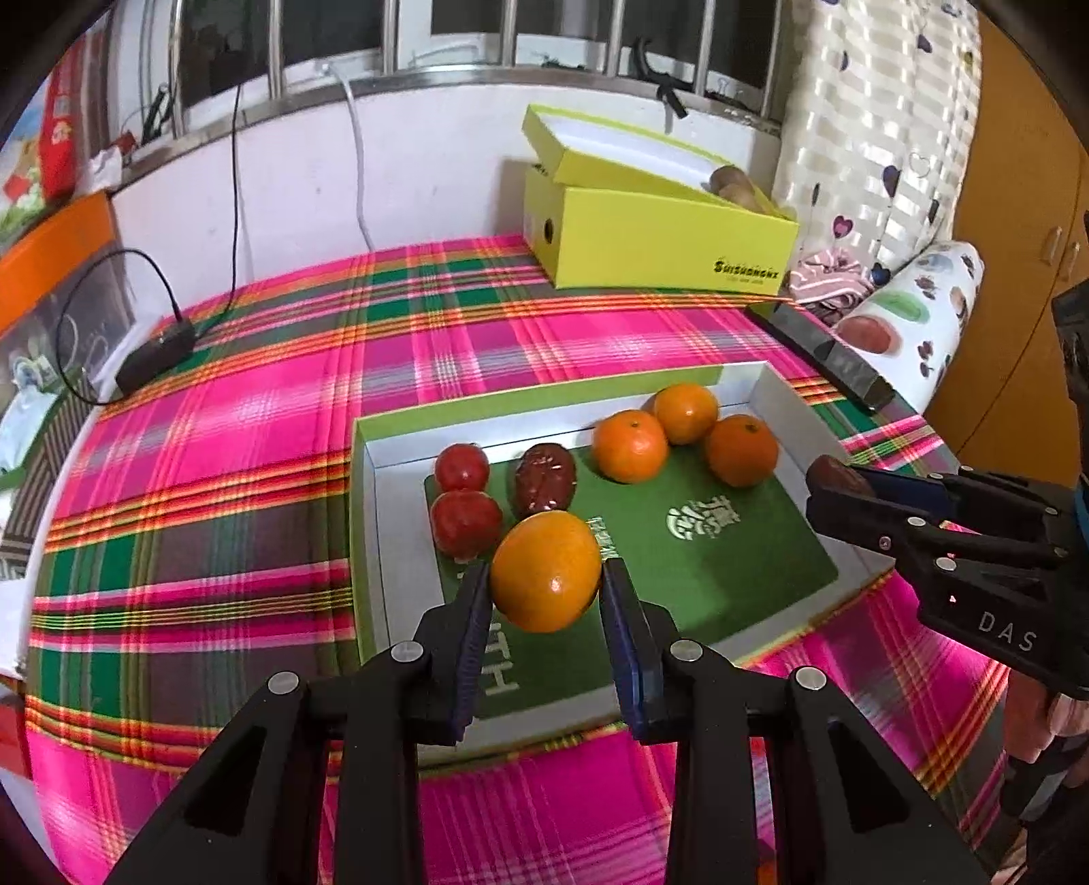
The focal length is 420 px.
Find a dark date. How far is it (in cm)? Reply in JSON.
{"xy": [546, 468], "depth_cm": 18.5}
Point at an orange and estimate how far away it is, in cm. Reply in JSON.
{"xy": [546, 566], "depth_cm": 10.6}
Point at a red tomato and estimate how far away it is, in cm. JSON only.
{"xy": [463, 462], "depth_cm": 18.5}
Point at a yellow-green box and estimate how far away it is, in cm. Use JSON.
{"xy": [621, 210], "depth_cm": 30.7}
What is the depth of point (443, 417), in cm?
19.7
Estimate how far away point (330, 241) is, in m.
0.433
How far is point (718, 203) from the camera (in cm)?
31.2
